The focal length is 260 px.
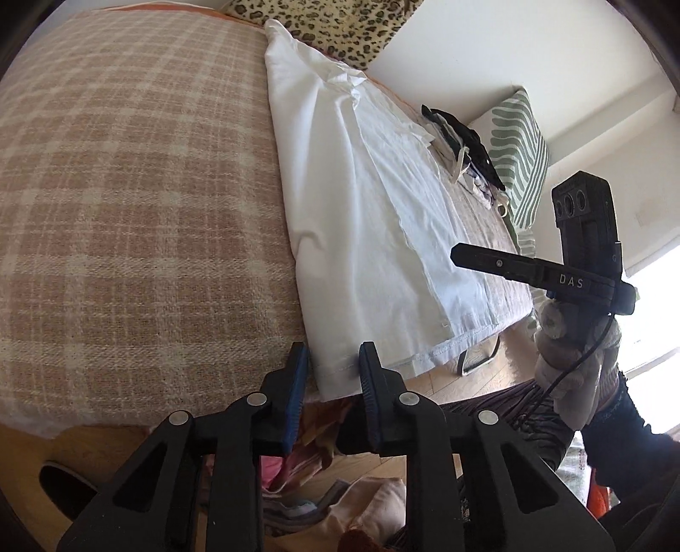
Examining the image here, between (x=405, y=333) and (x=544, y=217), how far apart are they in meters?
1.53

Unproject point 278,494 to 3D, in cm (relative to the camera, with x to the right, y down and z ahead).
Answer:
(-10.3, 38.9, 35.4)

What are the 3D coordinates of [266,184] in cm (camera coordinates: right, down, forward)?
(-4.4, -6.2, 15.6)

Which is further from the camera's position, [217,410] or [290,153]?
[290,153]

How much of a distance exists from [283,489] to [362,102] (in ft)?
2.20

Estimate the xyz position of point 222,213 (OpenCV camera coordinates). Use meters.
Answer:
(-0.061, -0.037, 0.130)

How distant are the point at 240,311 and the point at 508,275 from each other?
0.17m

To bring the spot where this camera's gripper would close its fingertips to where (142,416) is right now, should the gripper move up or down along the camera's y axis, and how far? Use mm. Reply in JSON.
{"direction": "down", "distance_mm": 20}

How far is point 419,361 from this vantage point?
0.17 meters

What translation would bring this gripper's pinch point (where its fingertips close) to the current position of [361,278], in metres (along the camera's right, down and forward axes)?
(0.017, -0.037, 0.036)

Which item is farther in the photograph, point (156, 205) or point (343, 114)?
point (343, 114)

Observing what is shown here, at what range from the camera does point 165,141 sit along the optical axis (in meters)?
0.12

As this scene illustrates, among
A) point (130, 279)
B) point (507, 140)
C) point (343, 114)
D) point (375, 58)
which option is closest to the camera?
point (130, 279)

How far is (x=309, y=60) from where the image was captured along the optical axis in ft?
0.90

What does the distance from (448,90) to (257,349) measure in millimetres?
933

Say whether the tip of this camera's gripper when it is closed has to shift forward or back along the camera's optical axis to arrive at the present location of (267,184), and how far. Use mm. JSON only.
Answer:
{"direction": "forward", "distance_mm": 26}

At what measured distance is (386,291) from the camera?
17.6cm

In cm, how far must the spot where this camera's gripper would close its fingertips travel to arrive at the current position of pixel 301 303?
3.0

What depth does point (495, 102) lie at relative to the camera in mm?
672

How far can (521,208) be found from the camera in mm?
923

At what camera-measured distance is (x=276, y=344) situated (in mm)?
122

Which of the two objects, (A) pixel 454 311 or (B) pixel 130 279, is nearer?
(B) pixel 130 279

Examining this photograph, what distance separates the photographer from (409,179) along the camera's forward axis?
0.943ft

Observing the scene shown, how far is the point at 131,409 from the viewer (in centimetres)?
7.2

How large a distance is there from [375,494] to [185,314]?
1.517 feet

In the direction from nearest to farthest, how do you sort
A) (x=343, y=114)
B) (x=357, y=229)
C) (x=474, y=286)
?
(x=357, y=229) < (x=343, y=114) < (x=474, y=286)

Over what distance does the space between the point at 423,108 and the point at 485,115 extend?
436mm
